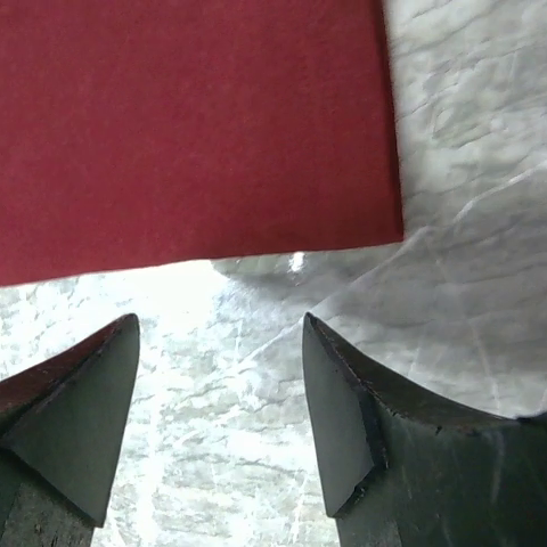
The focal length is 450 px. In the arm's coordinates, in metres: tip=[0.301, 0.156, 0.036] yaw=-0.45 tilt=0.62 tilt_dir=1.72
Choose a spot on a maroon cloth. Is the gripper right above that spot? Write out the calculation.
Maroon cloth: pixel (47, 139)
Spot straight below the gripper: (246, 297)
Offset right in the image ≈ -0.082 m
Offset up in the image ≈ 0.056 m
Image right, in the arm's axes = (cos(yaw), sin(yaw)) = (cos(-0.45), sin(-0.45)) = (0.900, -0.435)
Image up, in the arm's axes = (-sin(yaw), cos(yaw)) = (0.435, 0.900)
Move = offset right * image right + offset up * image up = -0.082 * (0.900, -0.435) + 0.056 * (0.435, 0.900) = (-0.049, 0.086) m
New position = tip + move = (0.301, 0.156) + (-0.049, 0.086) = (0.252, 0.242) m
Distance to move = sqrt((-0.049)^2 + 0.086^2) = 0.099 m
Lined up (within 0.02 m)? 0.099 >= 0.02, so no
